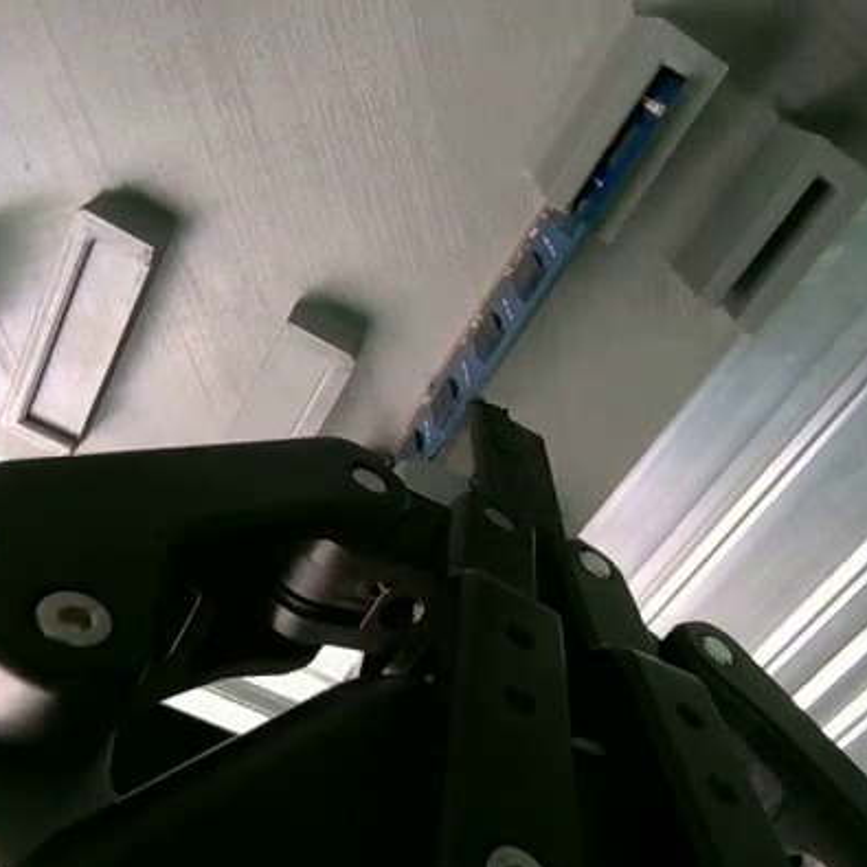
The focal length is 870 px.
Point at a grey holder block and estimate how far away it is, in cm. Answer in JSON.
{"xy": [119, 231], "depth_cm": 17.6}
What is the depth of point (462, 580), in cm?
10.2
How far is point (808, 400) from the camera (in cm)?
21.3
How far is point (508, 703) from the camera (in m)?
0.085
